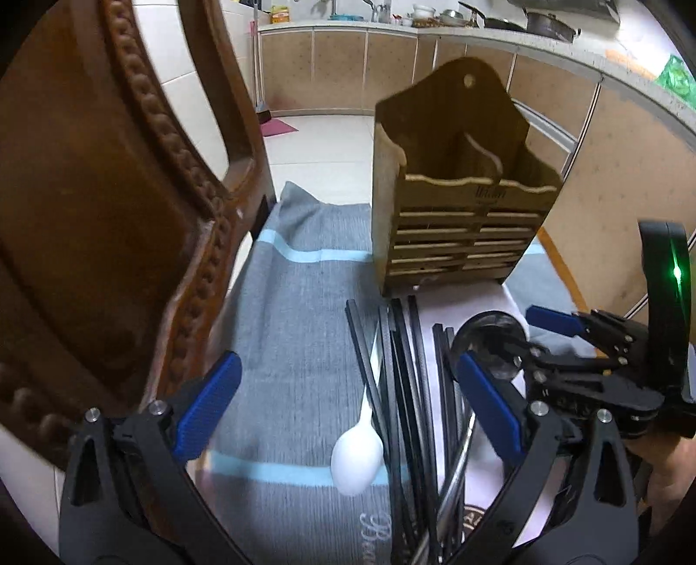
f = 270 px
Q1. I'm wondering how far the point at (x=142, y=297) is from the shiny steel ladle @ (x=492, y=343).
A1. 0.211 m

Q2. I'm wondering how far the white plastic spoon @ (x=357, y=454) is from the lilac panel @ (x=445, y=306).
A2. 0.153 m

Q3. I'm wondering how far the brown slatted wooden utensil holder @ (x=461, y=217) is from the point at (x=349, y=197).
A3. 0.950 m

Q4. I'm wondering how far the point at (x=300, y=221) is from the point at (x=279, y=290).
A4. 0.096 m

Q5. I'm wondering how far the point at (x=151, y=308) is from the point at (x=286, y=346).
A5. 0.124 m

